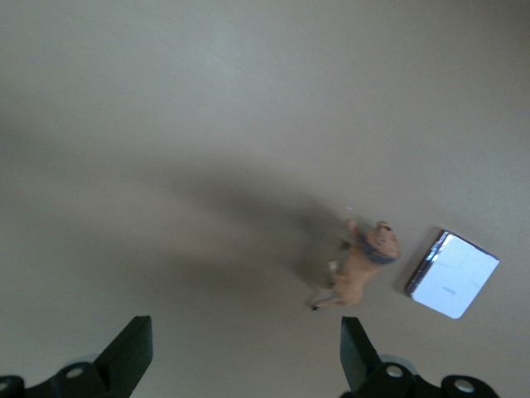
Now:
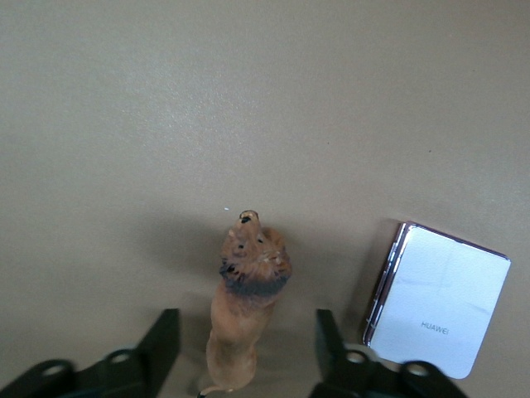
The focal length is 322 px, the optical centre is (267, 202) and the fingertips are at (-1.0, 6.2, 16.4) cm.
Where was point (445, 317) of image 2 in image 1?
[456, 285]
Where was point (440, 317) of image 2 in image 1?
[454, 285]
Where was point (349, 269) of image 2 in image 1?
[408, 251]
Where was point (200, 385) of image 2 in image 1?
[314, 301]
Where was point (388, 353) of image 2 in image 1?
[421, 300]
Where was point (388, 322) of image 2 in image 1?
[425, 283]
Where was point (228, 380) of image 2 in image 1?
[350, 299]
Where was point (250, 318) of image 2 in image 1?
[371, 272]
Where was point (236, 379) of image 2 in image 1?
[355, 299]
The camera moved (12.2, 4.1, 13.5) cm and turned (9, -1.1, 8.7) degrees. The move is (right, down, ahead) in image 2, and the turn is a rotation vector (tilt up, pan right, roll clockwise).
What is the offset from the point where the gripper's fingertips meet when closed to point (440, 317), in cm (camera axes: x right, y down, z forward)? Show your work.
Match in image 1: (454, 285)
Lens distortion: small
Without the rotation = (454, 285) rotated by (-9, 1.1, -8.7) degrees = (487, 310)
Shift in x = 487 - 440 = 47 px
Pixels from centre = 487 - 267 = 220 px
Depth = (focal length * move right - pixels from centre * move ahead) / shift = (322 * 12.2 - 220 * 13.5) / 47 = (3928.4 - 2970) / 47 = 958.4 / 47 = 20.4 cm
Right of the camera = (x - centre x) * depth / focal length = (440 - 267) * 20.4 / 322 = 11.0 cm
Down from the camera = (y - centre y) * depth / focal length = (317 - 202) * 20.4 / 322 = 7.3 cm
Offset = (right, down, depth) - fingertips = (11.0, 7.3, 20.4) - (-1.0, 6.2, 16.4) = (12.0, 1.1, 4.0) cm
Between the fingers? no
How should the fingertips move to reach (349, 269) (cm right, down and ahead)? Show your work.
Match in image 1: (408, 251)
Lens distortion: small
Without the rotation = (408, 251) rotated by (-9, 1.1, -8.7) degrees = (430, 281)
Shift in x = 430 - 349 = 81 px
Pixels from centre = 430 - 267 = 163 px
Depth = (focal length * move right - pixels from centre * move ahead) / shift = (322 * 12.2 - 163 * 13.5) / 81 = (3928.4 - 2200.5) / 81 = 1727.9 / 81 = 21.3 cm
Right of the camera = (x - centre x) * depth / focal length = (349 - 267) * 21.3 / 322 = 5.4 cm
Down from the camera = (y - centre y) * depth / focal length = (269 - 202) * 21.3 / 322 = 4.4 cm
Offset = (right, down, depth) - fingertips = (5.4, 4.4, 21.3) - (-1.0, 6.2, 16.4) = (6.4, -1.8, 4.9) cm
Between the fingers? no
